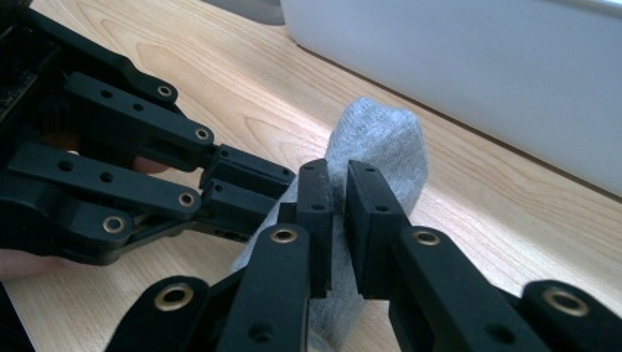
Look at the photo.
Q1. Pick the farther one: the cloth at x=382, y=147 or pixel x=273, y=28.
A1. Pixel x=273, y=28.

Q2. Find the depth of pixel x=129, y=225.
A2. 3.7 inches.

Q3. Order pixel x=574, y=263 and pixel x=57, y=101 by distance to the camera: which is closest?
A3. Pixel x=57, y=101.

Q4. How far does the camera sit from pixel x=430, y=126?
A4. 7.0 inches.

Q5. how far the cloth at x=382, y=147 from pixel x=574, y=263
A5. 4.2 inches.

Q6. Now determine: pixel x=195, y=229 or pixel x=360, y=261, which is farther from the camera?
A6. Pixel x=195, y=229.

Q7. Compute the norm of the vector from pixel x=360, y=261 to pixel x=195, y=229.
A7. 2.8 inches.

